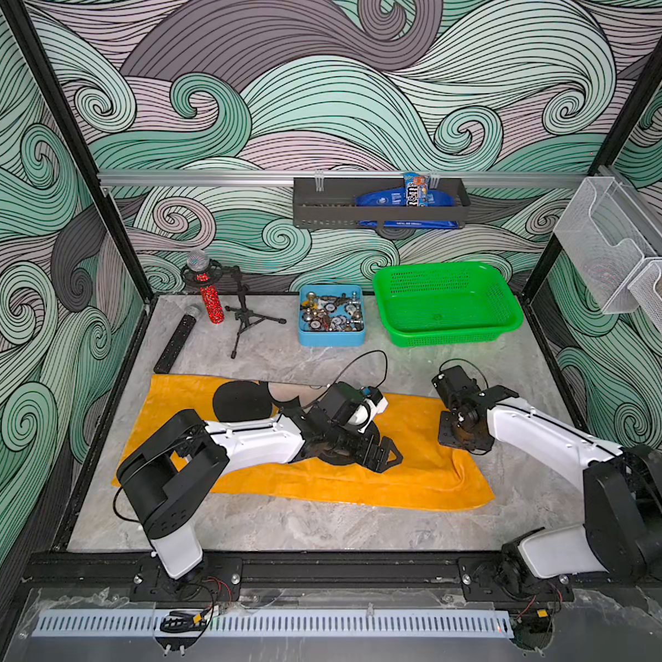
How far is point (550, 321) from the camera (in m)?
1.173
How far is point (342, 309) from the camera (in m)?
1.208
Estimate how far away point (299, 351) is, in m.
1.102
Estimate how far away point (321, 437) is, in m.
0.667
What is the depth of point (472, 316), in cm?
118.1
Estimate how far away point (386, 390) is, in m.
1.028
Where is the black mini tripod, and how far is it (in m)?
(245, 317), 1.093 m
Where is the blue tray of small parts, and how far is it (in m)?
(333, 315), 1.174 m
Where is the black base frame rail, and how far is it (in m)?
(479, 572), 0.736 m
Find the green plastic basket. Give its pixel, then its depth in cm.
(469, 304), 120.5 cm
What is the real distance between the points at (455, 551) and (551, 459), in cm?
38.3
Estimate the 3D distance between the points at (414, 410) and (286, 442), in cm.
47.3
